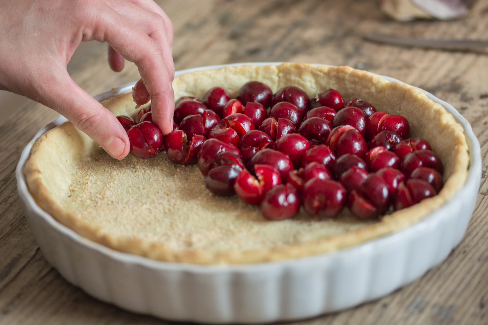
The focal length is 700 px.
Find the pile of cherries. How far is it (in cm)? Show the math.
Location: (295, 152)
Edge pixels: (117, 118), (441, 174)
Span in the image = sqrt((441 - 117)**2 + (174 - 118)**2) = 329 px
Real span ~ 20.0 cm
Depth = focal length * real span / span in the image = 700 * 20.0 / 329 = 42.6 cm
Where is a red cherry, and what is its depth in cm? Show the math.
Location: (323, 198)
Edge pixels: (301, 193), (345, 202)
Span in the image = sqrt((345 - 301)**2 + (202 - 193)**2) = 45 px
Real span ~ 2.4 cm
Depth = focal length * real span / span in the image = 700 * 2.4 / 45 = 37.3 cm
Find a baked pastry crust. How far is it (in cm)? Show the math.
Location: (204, 216)
Edge pixels: (40, 203), (467, 149)
Span in the image = sqrt((467 - 40)**2 + (203 - 149)**2) = 430 px
Real span ~ 25.1 cm
Depth = focal length * real span / span in the image = 700 * 25.1 / 430 = 40.9 cm
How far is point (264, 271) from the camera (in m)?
0.333
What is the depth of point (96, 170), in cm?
45.1
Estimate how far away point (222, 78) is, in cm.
51.8
